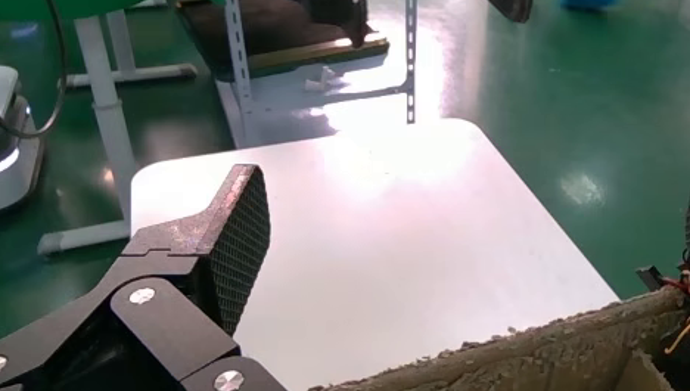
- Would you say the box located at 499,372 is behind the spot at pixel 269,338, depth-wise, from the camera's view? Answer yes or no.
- no
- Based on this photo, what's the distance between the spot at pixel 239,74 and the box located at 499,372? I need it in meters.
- ~1.412 m
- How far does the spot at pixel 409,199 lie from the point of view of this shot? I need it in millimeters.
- ~984 mm
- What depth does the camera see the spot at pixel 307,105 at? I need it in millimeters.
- ~1787 mm
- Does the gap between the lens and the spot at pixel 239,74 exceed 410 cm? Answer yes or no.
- no
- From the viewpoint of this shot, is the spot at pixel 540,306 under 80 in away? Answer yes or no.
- yes
